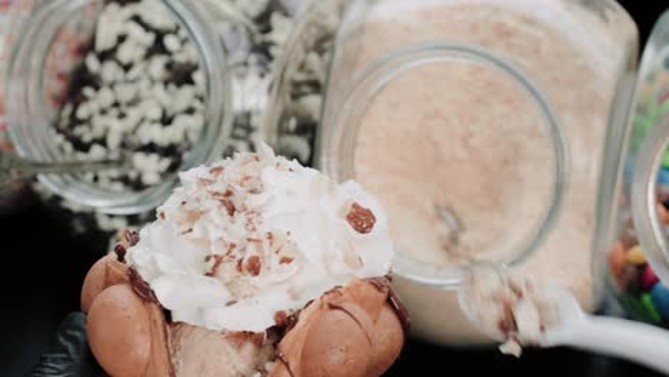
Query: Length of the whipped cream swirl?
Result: Taking its longest dimension, the whipped cream swirl measures about 3.6in.
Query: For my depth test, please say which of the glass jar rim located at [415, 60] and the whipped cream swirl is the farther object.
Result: In terms of distance to the camera, between the glass jar rim located at [415, 60] and the whipped cream swirl the larger belongs to the glass jar rim.
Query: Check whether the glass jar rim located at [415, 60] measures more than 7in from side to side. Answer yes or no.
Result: No
